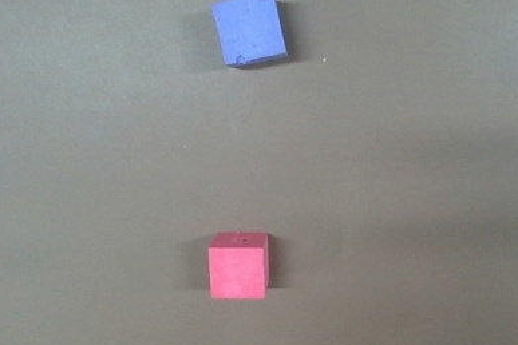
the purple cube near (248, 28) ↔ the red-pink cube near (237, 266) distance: 24cm
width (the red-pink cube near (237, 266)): 7cm
